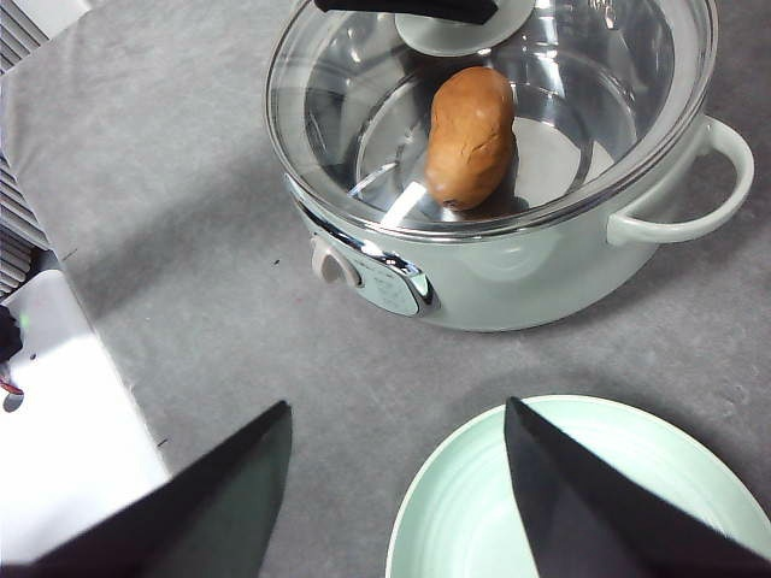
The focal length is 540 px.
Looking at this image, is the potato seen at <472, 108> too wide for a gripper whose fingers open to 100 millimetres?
No

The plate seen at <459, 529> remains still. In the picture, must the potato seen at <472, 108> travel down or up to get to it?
Down

